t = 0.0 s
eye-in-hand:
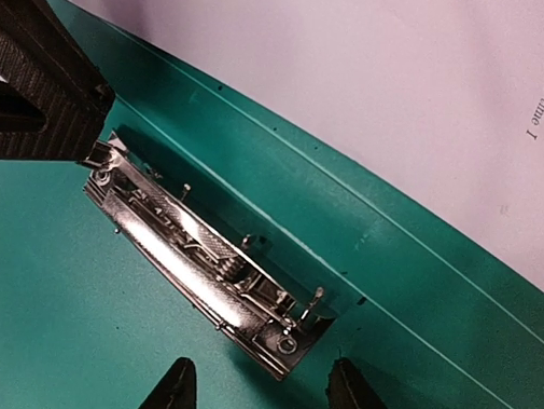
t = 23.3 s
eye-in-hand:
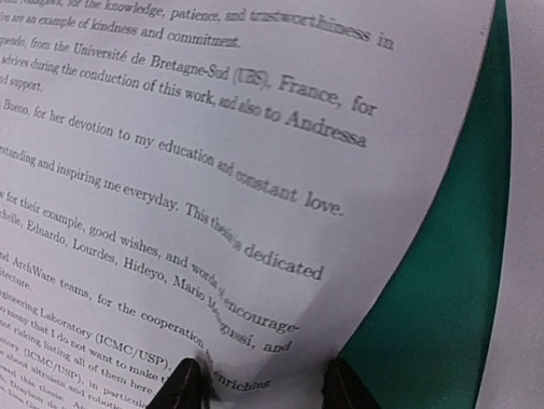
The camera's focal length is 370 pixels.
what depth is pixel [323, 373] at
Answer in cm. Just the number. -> 10
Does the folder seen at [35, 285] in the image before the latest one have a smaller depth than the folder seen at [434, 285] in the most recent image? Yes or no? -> No.
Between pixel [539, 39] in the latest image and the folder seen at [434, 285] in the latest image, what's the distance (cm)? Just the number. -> 8
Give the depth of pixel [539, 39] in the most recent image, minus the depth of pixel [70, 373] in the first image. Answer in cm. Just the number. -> -5
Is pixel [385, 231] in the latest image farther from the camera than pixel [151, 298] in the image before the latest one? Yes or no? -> No.
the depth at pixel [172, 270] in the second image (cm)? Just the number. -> 10
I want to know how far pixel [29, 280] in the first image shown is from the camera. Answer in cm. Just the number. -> 14
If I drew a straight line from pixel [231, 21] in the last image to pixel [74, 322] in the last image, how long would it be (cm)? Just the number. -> 10
